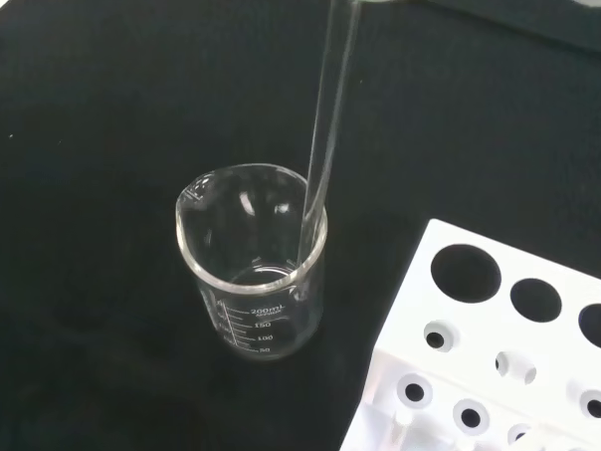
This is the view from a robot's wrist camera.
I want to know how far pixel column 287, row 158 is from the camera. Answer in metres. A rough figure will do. ~0.42 m
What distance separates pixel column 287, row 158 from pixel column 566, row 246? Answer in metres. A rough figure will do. ~0.19 m
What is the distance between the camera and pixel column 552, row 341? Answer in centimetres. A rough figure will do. ~25 cm
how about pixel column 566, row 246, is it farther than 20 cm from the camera Yes
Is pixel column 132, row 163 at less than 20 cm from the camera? No
